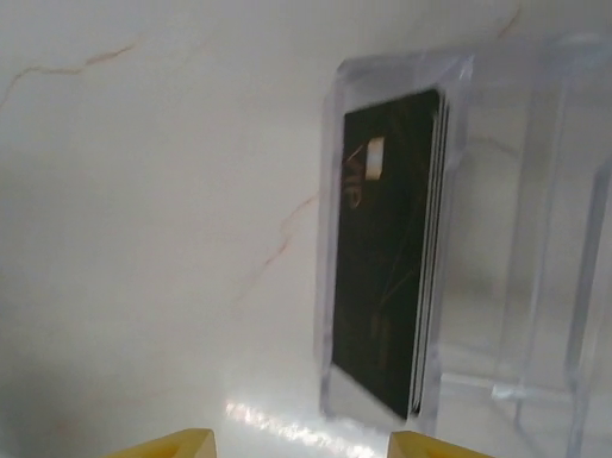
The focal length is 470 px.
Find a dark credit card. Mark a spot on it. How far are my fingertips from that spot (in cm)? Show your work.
Where the fingertips would meet: pixel (302, 451), depth: about 9.4 cm
Dark credit card: pixel (388, 215), depth: about 13.5 cm
Ahead = object depth - fingertip depth = 13.5 - 9.4 = 4.1 cm
Right of the fingertips: about 2.6 cm
Down from the fingertips: about -5.3 cm
Distance = sqrt(ahead^2 + right^2 + down^2) = sqrt(4.1^2 + 2.6^2 + (-5.3)^2) = 7.2 cm
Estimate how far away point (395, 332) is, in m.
0.134
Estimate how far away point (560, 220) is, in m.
0.151
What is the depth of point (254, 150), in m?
0.186
